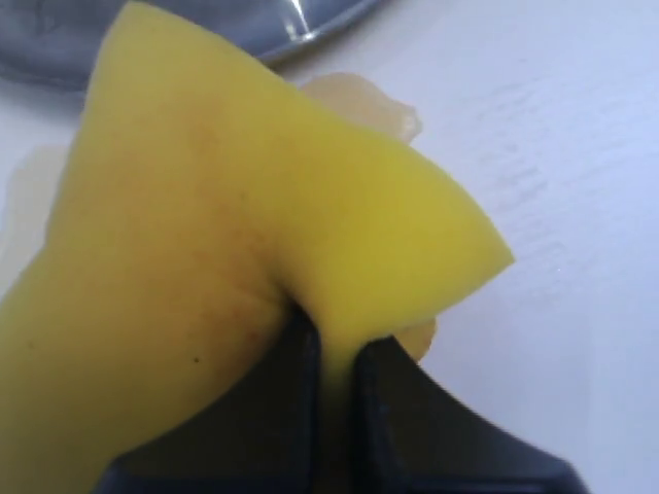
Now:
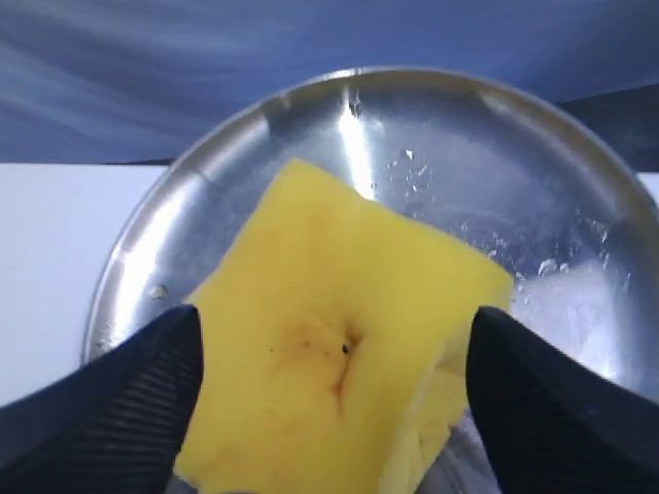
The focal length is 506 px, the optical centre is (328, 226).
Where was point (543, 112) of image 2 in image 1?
out of view
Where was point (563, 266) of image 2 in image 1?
out of view
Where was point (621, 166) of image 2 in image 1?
out of view
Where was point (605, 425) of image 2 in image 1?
on the gripper
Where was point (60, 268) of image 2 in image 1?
out of view
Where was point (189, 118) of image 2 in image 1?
out of view
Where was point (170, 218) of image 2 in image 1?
out of view
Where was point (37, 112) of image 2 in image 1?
out of view
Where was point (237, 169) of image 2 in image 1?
out of view
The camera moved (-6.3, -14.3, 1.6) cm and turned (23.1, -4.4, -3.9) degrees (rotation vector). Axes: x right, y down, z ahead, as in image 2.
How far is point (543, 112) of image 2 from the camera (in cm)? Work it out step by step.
Same point in image 1: out of view, so can't triangulate
Depth by eye ≈ 25.3 cm
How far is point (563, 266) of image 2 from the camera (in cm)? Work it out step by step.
Same point in image 1: out of view, so can't triangulate
Depth by eye ≈ 22.6 cm
